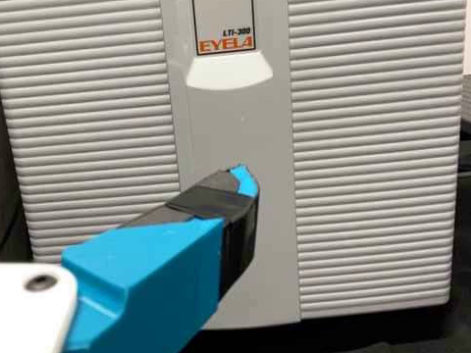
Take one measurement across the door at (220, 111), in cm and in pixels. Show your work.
Actual span ~ 31.9 cm
Endpoints: (4, 111), (458, 111)
Span in pixels = 458 - 4 = 454 px
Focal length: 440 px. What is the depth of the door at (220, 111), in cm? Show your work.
Depth = focal length * actual span / span in pixels = 440 * 31.9 / 454 = 30.9 cm
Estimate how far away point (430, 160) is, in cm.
31.6
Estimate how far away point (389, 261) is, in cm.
33.4
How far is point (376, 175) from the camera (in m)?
0.318
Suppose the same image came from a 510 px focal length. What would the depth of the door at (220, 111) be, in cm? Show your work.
Depth = focal length * actual span / span in pixels = 510 * 31.9 / 454 = 35.8 cm
